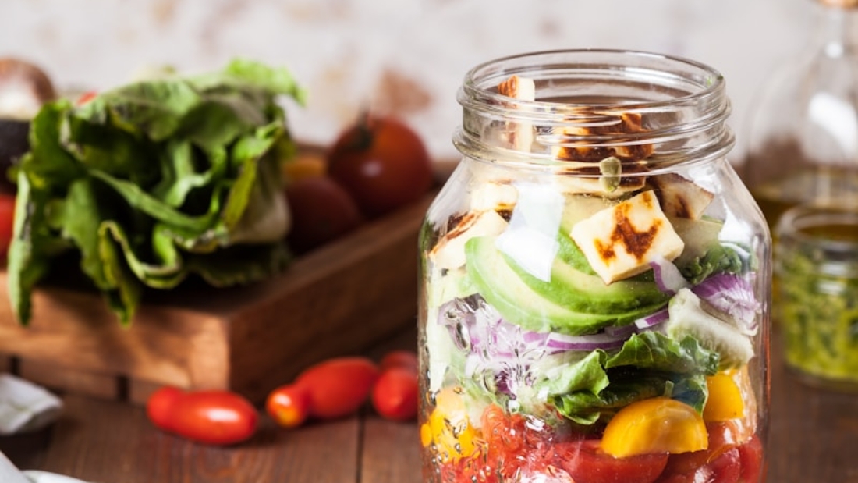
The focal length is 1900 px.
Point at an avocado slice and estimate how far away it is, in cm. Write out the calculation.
Position in the image: (530, 300)
Endpoints: (466, 268), (626, 324)
Apparent span = √((626 − 466)² + (324 − 268)²) = 170 px
Actual span ≈ 4.9 cm
Distance from the camera = focal length × actual span / apparent span = 1900 × 4.9 / 170 = 54.8 cm
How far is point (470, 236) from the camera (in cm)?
56.4
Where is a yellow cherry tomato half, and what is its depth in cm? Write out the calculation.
Position in the image: (654, 429)
Endpoints: (604, 433), (705, 424)
Apparent span = √((705 − 604)² + (433 − 424)²) = 101 px
Actual span ≈ 2.9 cm
Distance from the camera = focal length × actual span / apparent span = 1900 × 2.9 / 101 = 54.6 cm
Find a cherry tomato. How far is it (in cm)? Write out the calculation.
Position in the image: (203, 415)
Endpoints: (147, 406), (256, 423)
Apparent span = √((256 − 147)² + (423 − 406)²) = 110 px
Actual span ≈ 4.1 cm
Distance from the camera = focal length × actual span / apparent span = 1900 × 4.1 / 110 = 70.8 cm
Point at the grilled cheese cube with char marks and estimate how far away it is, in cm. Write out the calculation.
Position in the image: (627, 238)
Endpoints: (578, 247), (671, 226)
Apparent span = √((671 − 578)² + (247 − 226)²) = 95 px
Actual span ≈ 2.7 cm
Distance from the camera = focal length × actual span / apparent span = 1900 × 2.7 / 95 = 54.0 cm
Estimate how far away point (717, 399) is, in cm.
56.4
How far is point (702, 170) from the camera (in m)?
0.58
